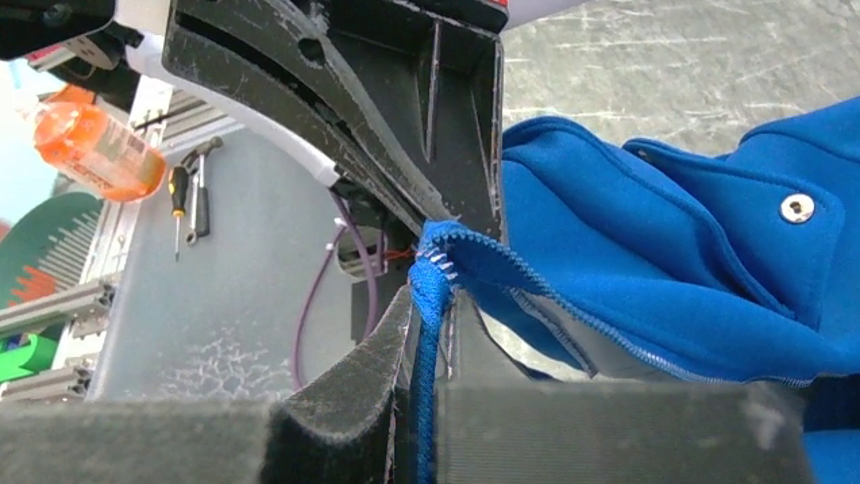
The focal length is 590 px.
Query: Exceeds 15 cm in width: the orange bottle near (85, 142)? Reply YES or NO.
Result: NO
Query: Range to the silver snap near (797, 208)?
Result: 25.2 cm
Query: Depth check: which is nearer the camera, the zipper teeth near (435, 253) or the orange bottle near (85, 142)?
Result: The zipper teeth
